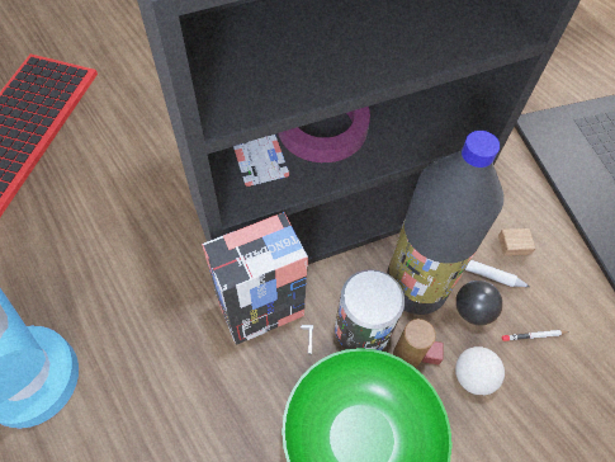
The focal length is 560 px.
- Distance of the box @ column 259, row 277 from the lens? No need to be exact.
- 592 millimeters
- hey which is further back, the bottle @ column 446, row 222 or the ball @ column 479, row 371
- the ball
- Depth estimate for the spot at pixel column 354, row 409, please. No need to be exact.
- 694 millimeters
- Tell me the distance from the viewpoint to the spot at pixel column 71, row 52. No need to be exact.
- 989 millimeters
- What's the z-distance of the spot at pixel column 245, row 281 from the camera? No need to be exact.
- 587 millimeters
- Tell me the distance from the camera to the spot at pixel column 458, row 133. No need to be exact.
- 701 millimeters
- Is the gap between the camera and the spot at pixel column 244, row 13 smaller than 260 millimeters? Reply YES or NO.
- NO
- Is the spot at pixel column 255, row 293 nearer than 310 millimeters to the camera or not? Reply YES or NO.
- NO
